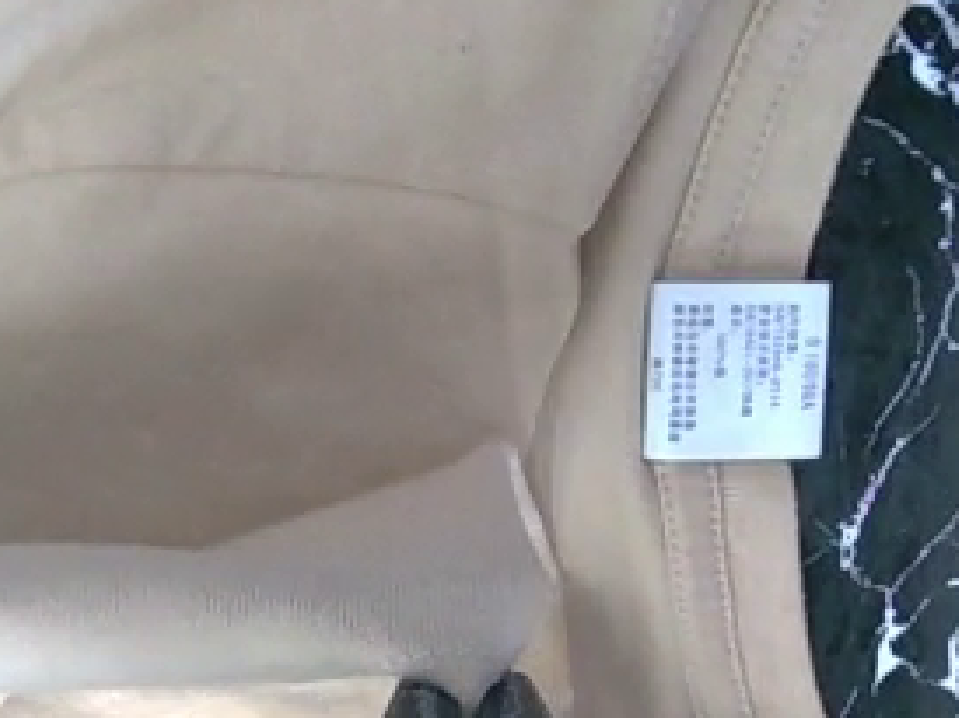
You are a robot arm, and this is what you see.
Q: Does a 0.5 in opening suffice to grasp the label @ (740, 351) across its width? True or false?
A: False.
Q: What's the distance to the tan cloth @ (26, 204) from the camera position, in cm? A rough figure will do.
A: 23
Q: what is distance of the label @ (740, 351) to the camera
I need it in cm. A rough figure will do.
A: 23
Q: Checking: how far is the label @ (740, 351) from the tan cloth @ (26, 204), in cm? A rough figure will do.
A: 12
